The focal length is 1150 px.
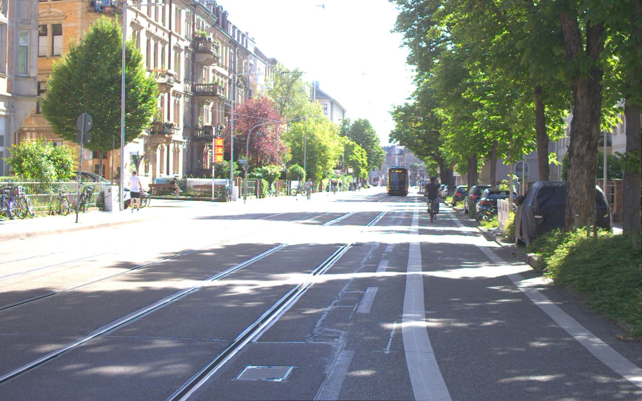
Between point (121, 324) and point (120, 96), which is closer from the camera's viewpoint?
point (121, 324)

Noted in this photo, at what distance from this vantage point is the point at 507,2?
109 feet

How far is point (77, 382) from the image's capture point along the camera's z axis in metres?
8.26

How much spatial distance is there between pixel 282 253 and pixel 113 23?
3956 centimetres

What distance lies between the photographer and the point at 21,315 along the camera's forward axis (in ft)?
38.7

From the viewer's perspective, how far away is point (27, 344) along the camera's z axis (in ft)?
32.6

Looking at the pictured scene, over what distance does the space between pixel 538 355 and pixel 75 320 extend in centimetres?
463

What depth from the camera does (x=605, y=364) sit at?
9.50 metres

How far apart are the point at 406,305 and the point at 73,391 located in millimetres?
6084

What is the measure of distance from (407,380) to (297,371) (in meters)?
0.86

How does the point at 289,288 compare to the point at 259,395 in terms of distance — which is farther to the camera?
the point at 289,288

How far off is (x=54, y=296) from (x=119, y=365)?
5.06m

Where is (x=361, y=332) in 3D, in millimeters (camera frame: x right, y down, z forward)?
(418, 1318, 11117)

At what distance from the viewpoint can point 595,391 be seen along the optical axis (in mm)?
8197

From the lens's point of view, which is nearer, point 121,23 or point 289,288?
point 289,288

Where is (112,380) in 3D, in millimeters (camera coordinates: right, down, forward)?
(-1508, 1337, 8355)

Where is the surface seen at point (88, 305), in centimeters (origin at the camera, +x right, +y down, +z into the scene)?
(-259, 121, 1285)

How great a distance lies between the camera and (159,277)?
1658 cm

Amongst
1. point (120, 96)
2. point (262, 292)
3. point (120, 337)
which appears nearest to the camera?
point (120, 337)

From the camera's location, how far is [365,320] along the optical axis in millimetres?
12026

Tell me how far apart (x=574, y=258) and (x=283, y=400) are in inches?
450

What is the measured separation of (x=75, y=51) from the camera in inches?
2294

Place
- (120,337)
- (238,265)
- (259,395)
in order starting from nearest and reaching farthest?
(259,395), (120,337), (238,265)
